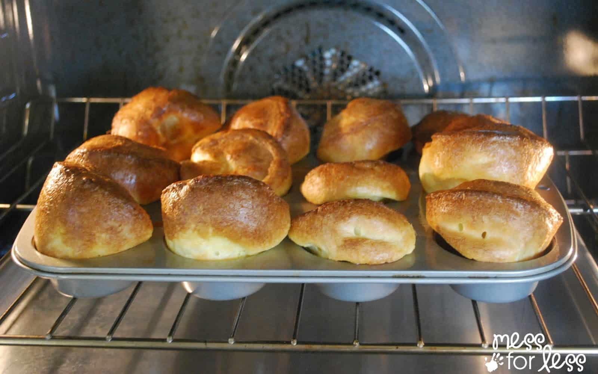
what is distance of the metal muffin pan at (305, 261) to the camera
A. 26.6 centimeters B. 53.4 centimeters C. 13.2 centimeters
B
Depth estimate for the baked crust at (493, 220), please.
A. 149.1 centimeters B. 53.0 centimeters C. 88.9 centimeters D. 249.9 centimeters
B
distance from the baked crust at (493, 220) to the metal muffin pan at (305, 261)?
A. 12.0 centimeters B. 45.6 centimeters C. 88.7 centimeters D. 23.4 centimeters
A
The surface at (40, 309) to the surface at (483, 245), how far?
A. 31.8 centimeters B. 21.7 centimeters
A
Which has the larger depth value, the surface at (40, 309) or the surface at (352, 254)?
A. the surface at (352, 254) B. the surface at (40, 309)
B
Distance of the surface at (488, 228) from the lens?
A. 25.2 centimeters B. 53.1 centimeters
B
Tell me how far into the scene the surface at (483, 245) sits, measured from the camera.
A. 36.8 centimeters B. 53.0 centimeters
B
